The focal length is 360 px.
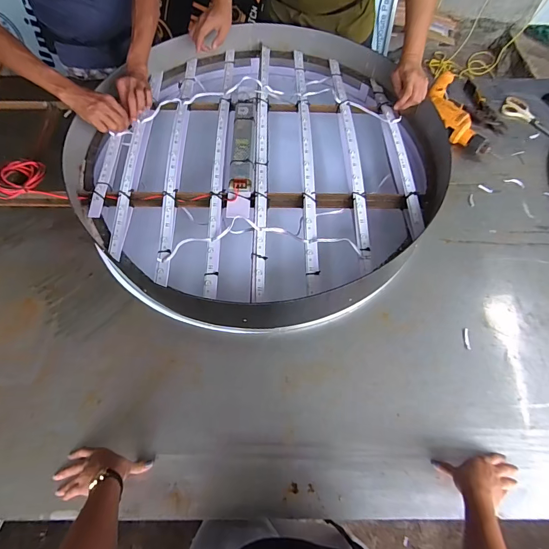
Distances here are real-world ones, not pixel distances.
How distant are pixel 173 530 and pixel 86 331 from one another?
0.91 m

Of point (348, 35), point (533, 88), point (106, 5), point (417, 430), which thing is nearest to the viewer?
point (417, 430)

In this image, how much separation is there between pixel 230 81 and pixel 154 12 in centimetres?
25.0

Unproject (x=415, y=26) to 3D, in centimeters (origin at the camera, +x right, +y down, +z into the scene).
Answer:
(36.3, -64.0, 92.7)

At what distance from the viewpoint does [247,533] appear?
591 mm

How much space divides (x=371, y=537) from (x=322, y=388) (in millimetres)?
891

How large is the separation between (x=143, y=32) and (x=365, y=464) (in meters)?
1.16

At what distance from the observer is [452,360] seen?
29.77 inches

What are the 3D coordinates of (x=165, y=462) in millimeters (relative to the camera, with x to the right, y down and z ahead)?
(-205, 354, 676)

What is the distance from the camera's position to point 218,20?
1005 mm

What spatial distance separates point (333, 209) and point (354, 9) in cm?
68.8

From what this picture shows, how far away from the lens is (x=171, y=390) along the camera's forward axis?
0.74 metres

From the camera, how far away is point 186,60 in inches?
42.97

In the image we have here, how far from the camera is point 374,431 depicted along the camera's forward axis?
699 millimetres

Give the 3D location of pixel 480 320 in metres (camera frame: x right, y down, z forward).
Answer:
(0.461, 0.102, 0.803)

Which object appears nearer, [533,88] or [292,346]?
[292,346]

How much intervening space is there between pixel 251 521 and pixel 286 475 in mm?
95

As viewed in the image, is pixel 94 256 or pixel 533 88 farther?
pixel 533 88

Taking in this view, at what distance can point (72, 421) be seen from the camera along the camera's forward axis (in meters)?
0.70

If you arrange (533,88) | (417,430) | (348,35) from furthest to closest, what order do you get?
(533,88)
(348,35)
(417,430)

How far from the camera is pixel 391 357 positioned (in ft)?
2.48

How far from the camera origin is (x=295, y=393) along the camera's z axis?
0.72 m

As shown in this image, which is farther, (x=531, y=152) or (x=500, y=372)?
(x=531, y=152)
